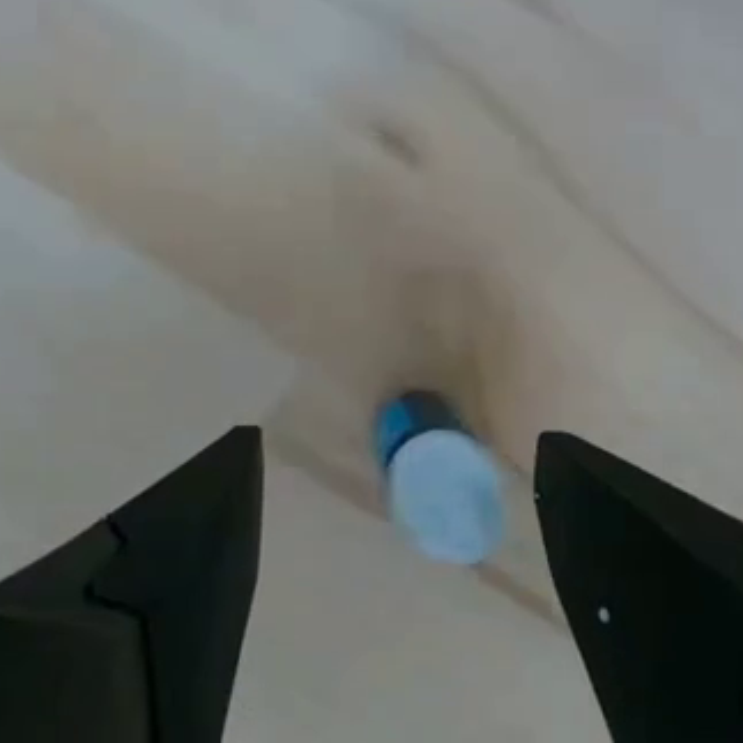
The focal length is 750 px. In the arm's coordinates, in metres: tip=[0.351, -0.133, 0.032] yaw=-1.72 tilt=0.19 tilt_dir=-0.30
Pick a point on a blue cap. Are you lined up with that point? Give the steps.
Blue cap: at (440, 486)
Spot straight below the gripper: (385, 403)
Offset right in the picture ≈ 0.008 m
Offset up in the picture ≈ -0.010 m
Picture right, in the arm's axes = (cos(yaw), sin(yaw)) = (cos(-1.72), sin(-1.72)) = (-0.149, -0.989)
Picture up, in the arm's axes = (-sin(yaw), cos(yaw)) = (0.989, -0.149)
Move = offset right · picture right + offset up · picture up = 0.008 · (-0.149, -0.989) + (-0.010) · (0.989, -0.149) = (-0.011, -0.006) m
Target = tip + move = (0.351, -0.133) + (-0.011, -0.006) = (0.340, -0.139) m
Length of the move = √((-0.011)² + (-0.006)²) = 0.013 m
Lined up (within 0.02 m)? 0.013 < 0.02, so yes
